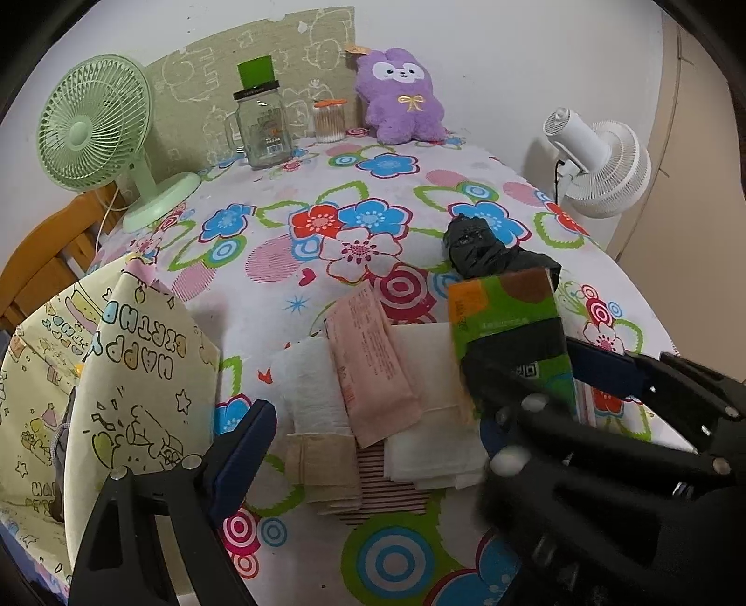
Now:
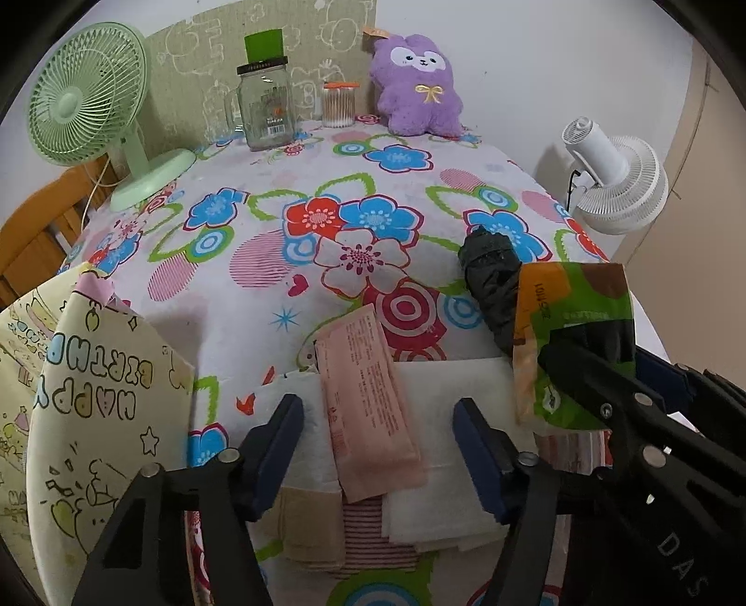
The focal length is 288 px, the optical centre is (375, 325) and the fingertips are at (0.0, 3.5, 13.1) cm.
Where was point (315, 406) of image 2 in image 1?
[326, 364]
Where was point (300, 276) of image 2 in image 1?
[308, 269]
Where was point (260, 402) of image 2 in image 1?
[279, 369]
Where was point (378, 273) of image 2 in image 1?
[375, 261]
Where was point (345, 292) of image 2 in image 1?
[347, 279]
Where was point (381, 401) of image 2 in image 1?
[381, 353]
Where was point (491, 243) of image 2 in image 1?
[469, 226]
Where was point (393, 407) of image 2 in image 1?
[390, 356]
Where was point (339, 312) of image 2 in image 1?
[343, 294]
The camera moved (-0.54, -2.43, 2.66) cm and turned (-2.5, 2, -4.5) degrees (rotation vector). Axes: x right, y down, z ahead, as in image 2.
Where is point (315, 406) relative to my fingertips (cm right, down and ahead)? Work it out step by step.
Same point in image 1: (326, 364)
Lens distortion: small
Without the rotation = (326, 364) rotated by (2.5, -2, 4.5) degrees = (313, 347)
Disparity in y = 347 - 406 = -59 px
Pixels from centre = 347 - 325 = 22 px
Depth = (focal length * move down - pixels from centre * move ahead) / disparity = (288 * (-2.43) - 22 * 2.66) / (-59) = (-699.84 - 58.52) / (-59) = -758.36 / (-59) = 12.9 cm
Right of the camera ~ -2.8 cm
Down from the camera ~ 3.7 cm
From the fingertips = (right, down, depth) - fingertips = (-2.8, 3.7, 12.9) - (0.0, 3.5, 13.1) = (-2.8, 0.2, -0.2) cm
Between the fingers? maybe
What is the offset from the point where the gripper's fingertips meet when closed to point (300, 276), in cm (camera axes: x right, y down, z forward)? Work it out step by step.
Same point in image 1: (308, 269)
Lens distortion: small
Without the rotation = (308, 269) rotated by (2.5, -2, 4.5) degrees = (302, 250)
Disparity in y = 250 - 276 = -26 px
Pixels from centre = 250 - 325 = -75 px
Depth = (focal length * move down - pixels from centre * move ahead) / disparity = (288 * (-2.43) - (-75) * 2.66) / (-26) = (-699.84 - (-199.5)) / (-26) = -500.34 / (-26) = 19.2 cm
Right of the camera ~ -5.3 cm
Down from the camera ~ -3.4 cm
From the fingertips = (right, down, depth) - fingertips = (-5.3, -3.4, 19.2) - (0.0, 3.5, 13.1) = (-5.3, -6.9, 6.1) cm
Between the fingers? no
